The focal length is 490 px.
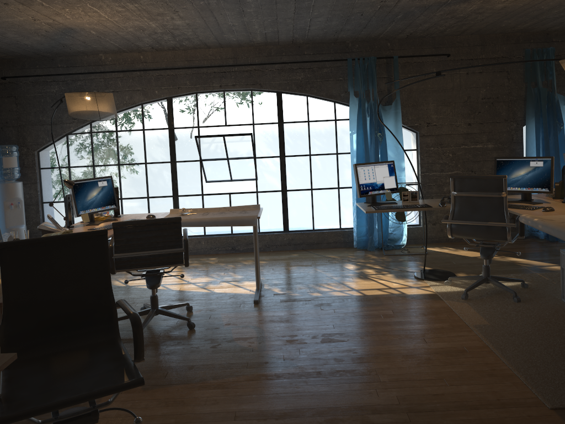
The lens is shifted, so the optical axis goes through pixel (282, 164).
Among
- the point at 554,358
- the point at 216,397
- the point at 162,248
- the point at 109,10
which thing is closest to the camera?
the point at 216,397

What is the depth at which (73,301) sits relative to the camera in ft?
7.18

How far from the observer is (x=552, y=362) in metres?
2.84

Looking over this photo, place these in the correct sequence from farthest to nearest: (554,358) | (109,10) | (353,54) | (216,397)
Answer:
(353,54)
(109,10)
(554,358)
(216,397)

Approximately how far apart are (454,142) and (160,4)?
3.82 metres

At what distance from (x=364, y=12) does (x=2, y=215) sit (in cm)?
464

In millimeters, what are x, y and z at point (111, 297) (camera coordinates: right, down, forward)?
(-798, 620, 2269)

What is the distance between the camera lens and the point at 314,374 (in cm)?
286

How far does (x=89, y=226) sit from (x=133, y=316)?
2.27 metres

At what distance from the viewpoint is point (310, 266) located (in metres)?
5.23

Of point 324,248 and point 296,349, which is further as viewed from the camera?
point 324,248

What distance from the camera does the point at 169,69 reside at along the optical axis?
5.77 metres

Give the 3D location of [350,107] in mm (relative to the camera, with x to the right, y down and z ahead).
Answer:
(804, -674, 5793)

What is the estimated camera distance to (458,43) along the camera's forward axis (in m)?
5.89

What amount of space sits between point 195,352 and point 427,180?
3774mm

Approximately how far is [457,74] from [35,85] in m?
5.14

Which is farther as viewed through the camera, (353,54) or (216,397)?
(353,54)

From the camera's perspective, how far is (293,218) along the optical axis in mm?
16985

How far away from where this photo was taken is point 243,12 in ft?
14.2

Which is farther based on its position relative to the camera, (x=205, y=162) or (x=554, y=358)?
(x=205, y=162)

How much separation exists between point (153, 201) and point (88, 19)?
1671 cm

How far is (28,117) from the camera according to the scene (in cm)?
596

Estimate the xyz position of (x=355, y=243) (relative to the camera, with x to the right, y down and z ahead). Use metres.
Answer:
(0.88, 0.96, 5.89)
